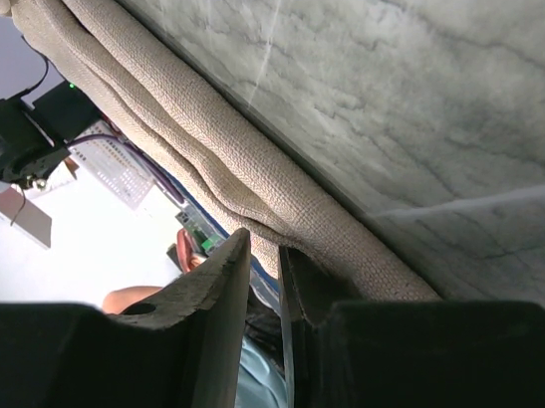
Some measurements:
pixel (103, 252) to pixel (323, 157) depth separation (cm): 268.0
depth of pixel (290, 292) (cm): 9.5
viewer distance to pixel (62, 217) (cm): 273.7
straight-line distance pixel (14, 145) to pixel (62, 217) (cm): 258.7
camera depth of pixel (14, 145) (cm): 43.8
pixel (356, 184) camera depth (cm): 8.3
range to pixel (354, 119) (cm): 6.6
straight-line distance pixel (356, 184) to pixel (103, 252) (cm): 296.1
